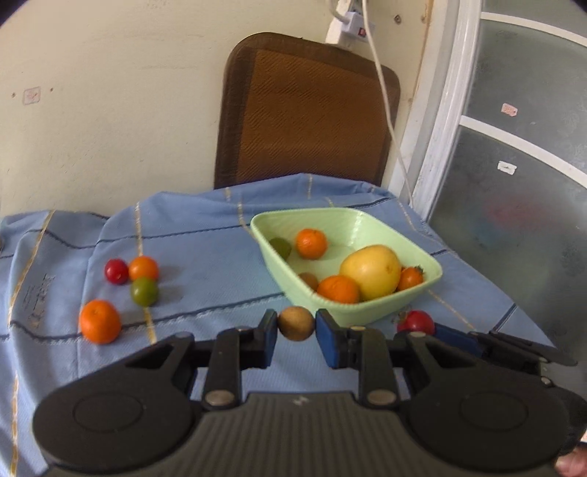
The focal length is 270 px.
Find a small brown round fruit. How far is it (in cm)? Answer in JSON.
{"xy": [295, 323], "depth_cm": 13.6}
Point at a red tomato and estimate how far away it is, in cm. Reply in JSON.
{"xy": [116, 271], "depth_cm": 22.5}
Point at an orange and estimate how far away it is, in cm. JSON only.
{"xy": [100, 321], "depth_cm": 16.3}
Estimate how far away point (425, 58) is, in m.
0.458
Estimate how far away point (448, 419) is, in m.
0.046
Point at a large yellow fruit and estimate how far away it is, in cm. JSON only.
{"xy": [371, 272], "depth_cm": 24.3}
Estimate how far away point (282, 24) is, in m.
0.321
